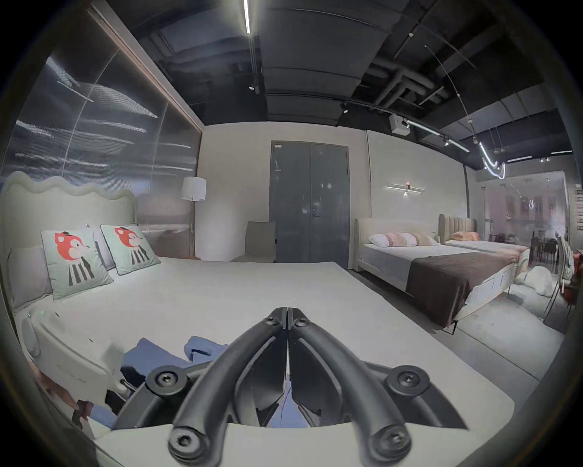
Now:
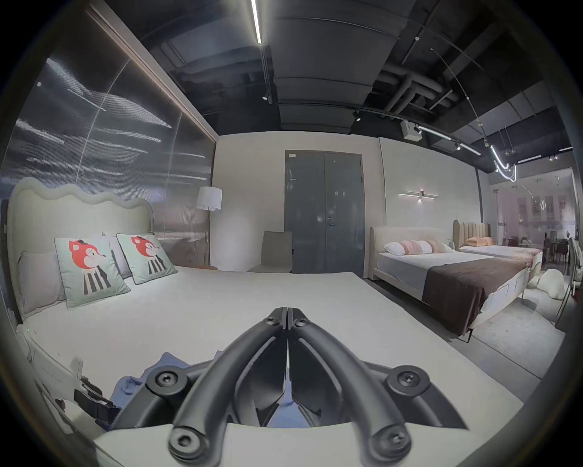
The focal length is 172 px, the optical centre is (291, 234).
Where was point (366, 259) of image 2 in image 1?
[350, 250]
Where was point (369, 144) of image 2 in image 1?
[355, 137]
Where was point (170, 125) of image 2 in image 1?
[156, 115]
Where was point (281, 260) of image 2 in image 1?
[264, 250]
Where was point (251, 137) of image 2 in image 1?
[237, 127]
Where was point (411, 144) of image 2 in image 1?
[399, 138]
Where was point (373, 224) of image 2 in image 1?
[358, 216]
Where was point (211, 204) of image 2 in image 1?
[196, 195]
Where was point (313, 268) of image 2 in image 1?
[298, 259]
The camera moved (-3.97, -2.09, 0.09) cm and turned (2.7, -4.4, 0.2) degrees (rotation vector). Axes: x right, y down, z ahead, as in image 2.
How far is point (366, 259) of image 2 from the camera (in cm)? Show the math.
Match in image 1: (350, 250)
Lens distortion: small
With the camera's turn undone = (350, 250) rotated by (-2.7, 4.4, -0.2) degrees = (366, 259)
Parallax in x = 366 - 366 = 0 px, too small to triangulate
Depth by eye: about 294.8 cm
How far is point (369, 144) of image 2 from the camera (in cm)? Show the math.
Match in image 1: (355, 137)
Lens distortion: too large to triangulate
Depth by eye: about 292.0 cm
